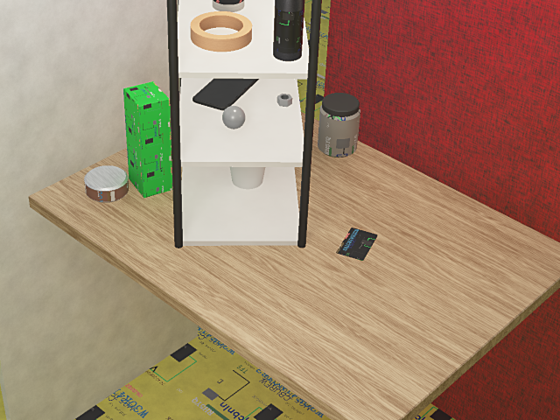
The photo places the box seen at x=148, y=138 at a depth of 1.95 m.
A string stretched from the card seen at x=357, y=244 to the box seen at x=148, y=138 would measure 0.44 m.
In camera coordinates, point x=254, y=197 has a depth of 2.02 m.
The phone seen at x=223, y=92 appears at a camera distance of 1.98 m.
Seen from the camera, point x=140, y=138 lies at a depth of 1.94 m.
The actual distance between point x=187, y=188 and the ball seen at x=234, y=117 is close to 0.24 m.
